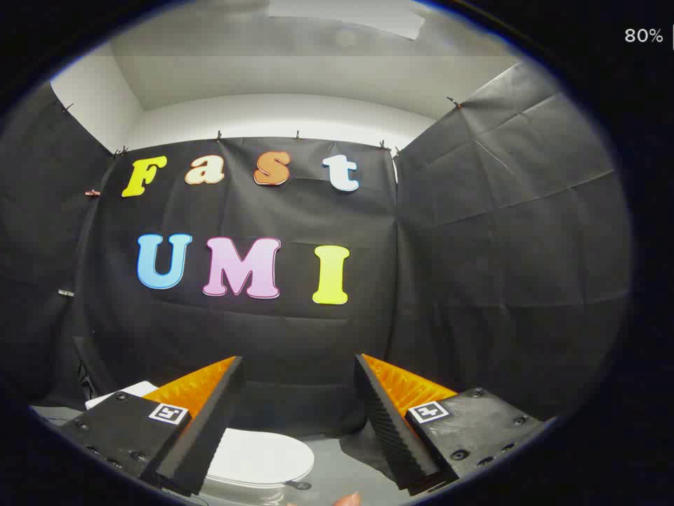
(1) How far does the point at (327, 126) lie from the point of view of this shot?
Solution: 162.2 centimeters.
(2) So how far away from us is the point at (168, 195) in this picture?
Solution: 99.1 centimeters.
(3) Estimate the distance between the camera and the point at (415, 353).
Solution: 89.8 centimeters.
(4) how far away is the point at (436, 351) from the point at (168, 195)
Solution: 158.8 centimeters.
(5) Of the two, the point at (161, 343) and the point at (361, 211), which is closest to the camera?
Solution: The point at (161, 343).
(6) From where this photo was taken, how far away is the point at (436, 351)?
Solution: 80.0 centimeters.
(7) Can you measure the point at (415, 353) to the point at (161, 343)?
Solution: 118.9 centimeters.
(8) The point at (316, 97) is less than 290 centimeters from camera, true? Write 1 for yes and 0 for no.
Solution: 1
